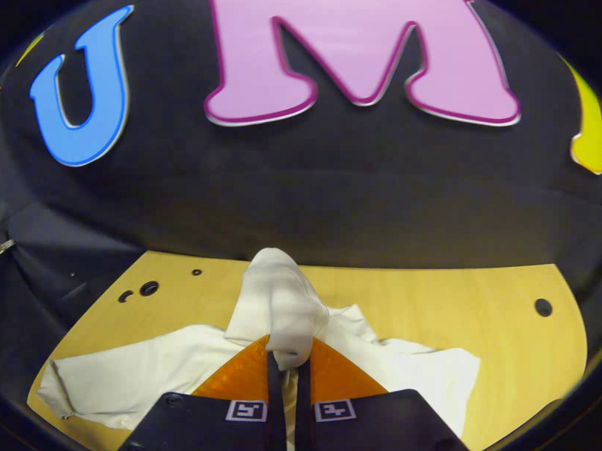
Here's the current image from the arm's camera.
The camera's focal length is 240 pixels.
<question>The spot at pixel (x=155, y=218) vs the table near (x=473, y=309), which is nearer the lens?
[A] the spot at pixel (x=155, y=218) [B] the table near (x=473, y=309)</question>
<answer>[B]</answer>
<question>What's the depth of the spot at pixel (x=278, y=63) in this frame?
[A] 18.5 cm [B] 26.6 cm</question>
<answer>[A]</answer>
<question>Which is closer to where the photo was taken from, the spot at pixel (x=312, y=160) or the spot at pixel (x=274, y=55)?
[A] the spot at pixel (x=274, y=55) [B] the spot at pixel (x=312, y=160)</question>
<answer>[A]</answer>
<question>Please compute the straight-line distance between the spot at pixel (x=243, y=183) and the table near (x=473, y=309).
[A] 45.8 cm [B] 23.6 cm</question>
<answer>[A]</answer>
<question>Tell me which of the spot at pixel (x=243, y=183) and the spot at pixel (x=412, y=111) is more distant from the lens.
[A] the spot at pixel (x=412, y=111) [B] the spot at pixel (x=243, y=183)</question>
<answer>[B]</answer>
